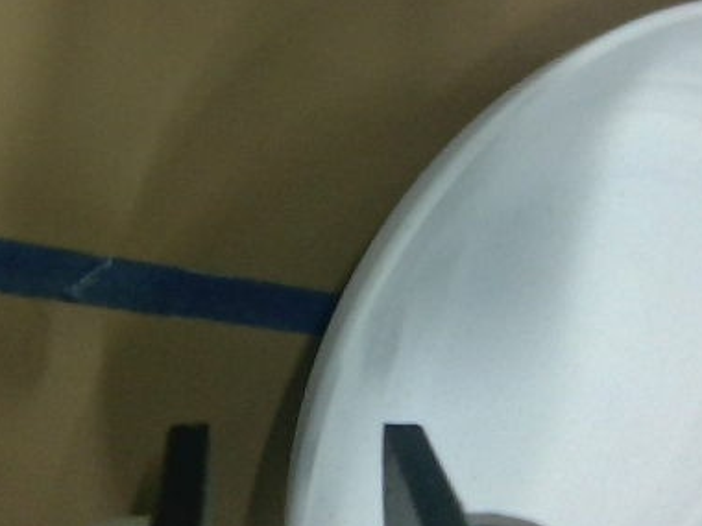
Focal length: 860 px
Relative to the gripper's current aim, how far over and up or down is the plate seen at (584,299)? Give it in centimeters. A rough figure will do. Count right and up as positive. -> 7, 2
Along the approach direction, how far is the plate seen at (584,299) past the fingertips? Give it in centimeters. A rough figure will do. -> 6
